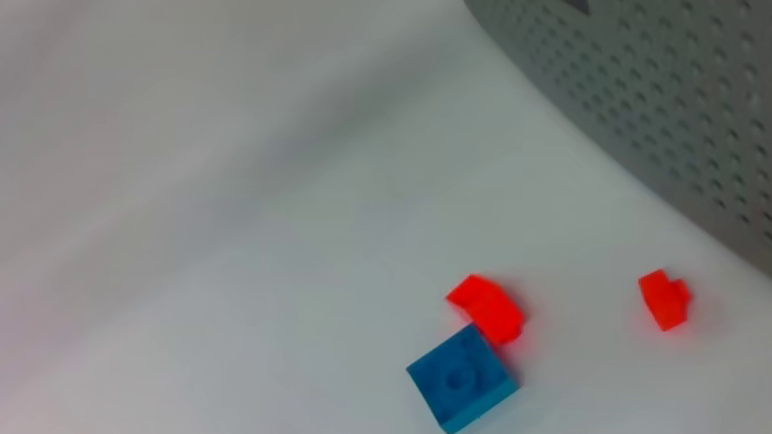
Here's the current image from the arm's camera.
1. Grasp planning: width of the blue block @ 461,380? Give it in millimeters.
About 32 mm
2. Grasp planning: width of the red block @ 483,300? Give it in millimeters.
About 18 mm
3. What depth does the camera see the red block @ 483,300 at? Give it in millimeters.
About 322 mm
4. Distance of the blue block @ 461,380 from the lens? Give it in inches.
About 12.3 in
